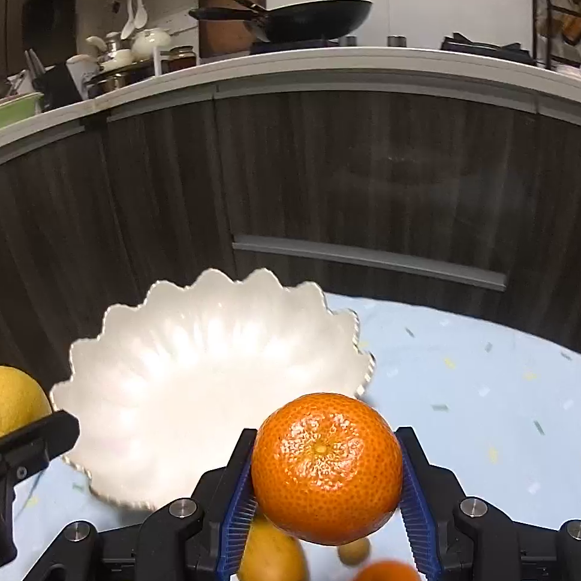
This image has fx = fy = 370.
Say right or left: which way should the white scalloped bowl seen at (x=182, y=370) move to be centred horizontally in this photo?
Right.
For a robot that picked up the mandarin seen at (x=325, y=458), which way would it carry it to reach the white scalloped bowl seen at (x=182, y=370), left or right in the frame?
Left.
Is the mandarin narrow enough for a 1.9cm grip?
Nope.
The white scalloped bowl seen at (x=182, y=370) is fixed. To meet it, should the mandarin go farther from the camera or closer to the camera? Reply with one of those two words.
Farther.
